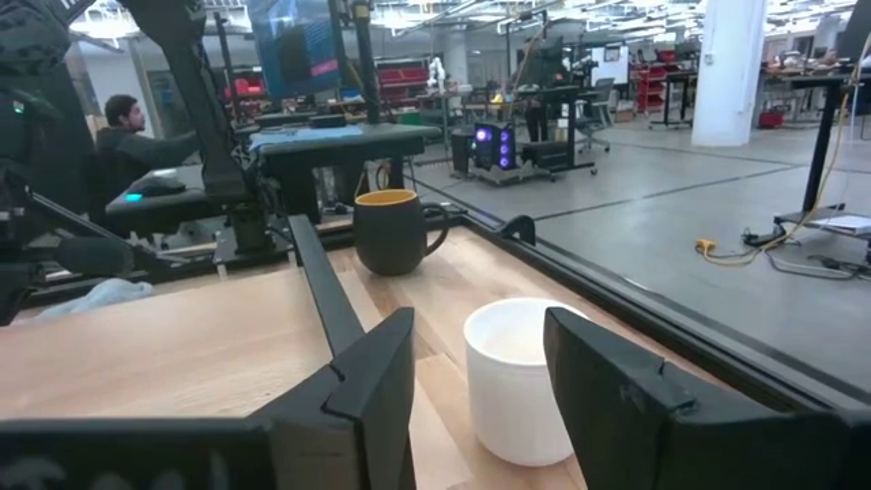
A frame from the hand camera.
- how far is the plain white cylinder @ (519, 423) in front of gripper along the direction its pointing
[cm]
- 13.3 cm or so.
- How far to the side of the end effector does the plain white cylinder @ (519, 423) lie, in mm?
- Should be 43 mm to the right.
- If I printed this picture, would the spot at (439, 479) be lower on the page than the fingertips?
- Yes.
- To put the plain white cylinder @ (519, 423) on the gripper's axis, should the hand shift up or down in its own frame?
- It's down.
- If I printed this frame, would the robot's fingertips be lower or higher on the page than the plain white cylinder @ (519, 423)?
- In the frame, the robot's fingertips appear higher than the plain white cylinder @ (519, 423).
